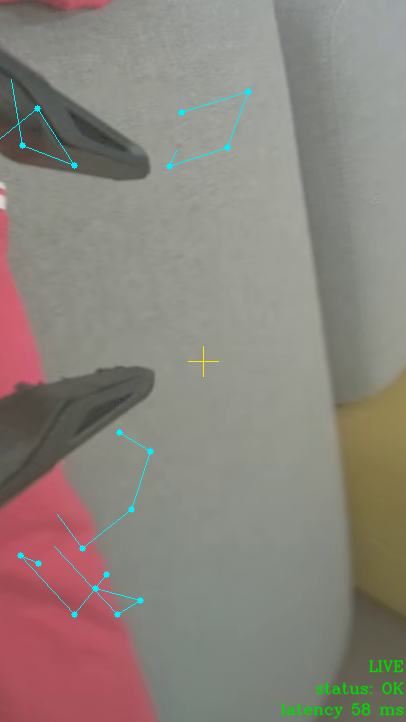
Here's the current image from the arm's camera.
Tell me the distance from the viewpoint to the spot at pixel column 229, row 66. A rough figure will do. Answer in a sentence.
It's 301 mm away.
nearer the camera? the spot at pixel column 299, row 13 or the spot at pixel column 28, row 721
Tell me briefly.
The spot at pixel column 28, row 721, it seems.
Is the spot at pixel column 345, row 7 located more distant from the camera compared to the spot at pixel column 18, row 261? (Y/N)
Y
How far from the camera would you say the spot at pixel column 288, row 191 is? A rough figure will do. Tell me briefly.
Depth: 393 mm.
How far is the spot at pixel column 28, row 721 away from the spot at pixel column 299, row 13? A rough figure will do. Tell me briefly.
Roughly 617 mm.
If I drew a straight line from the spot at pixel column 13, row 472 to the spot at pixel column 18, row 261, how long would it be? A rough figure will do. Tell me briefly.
Roughly 174 mm in a straight line.
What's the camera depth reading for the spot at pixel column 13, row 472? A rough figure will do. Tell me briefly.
72 mm, roughly.
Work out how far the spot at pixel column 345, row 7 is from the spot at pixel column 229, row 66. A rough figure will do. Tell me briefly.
approx 277 mm
